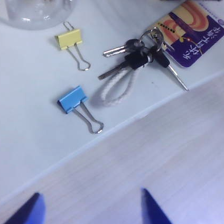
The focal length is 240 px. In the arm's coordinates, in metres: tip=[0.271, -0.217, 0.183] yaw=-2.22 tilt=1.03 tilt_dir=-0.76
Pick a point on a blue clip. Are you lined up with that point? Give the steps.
Blue clip: pixel (71, 99)
Spot straight below the gripper: (71, 221)
Offset right in the image ≈ -0.015 m
Offset up in the image ≈ 0.099 m
Image right, in the arm's axes = (cos(yaw), sin(yaw)) = (cos(-2.22), sin(-2.22)) = (-0.605, -0.797)
Image up, in the arm's axes = (-sin(yaw), cos(yaw)) = (0.797, -0.605)
Move = offset right * image right + offset up * image up = -0.015 * (-0.605, -0.797) + 0.099 * (0.797, -0.605) = (0.088, -0.048) m
Goal = tip + move = (0.271, -0.217) + (0.088, -0.048) = (0.359, -0.265) m
Distance to move = sqrt(0.088^2 + (-0.048)^2) = 0.100 m
Lined up (within 0.02 m)? 0.100 >= 0.02, so no
